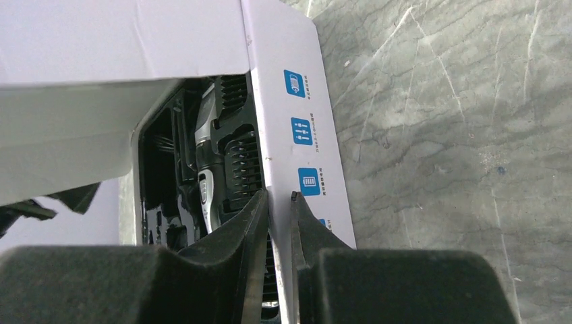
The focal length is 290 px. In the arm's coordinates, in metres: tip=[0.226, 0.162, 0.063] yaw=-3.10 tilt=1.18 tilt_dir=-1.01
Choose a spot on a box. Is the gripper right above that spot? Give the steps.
Box: pixel (100, 57)
Where the gripper would land: (327, 195)
Gap right in the image ≈ -0.012 m
Gap up in the image ≈ 0.057 m
Image right, in the arm's axes = (cos(yaw), sin(yaw)) = (cos(-3.10), sin(-3.10)) = (-0.999, -0.042)
Image up, in the arm's axes = (-sin(yaw), cos(yaw)) = (0.042, -0.999)
Move = gap right × image right + gap up × image up = -0.012 × (-0.999, -0.042) + 0.057 × (0.042, -0.999) = (0.014, -0.056) m
New position = tip + move = (0.226, 0.162) + (0.014, -0.056) = (0.240, 0.106) m
Distance to move = √(0.014² + (-0.056)²) = 0.058 m
Lined up (within 0.02 m)? 0.058 ≥ 0.02, so no
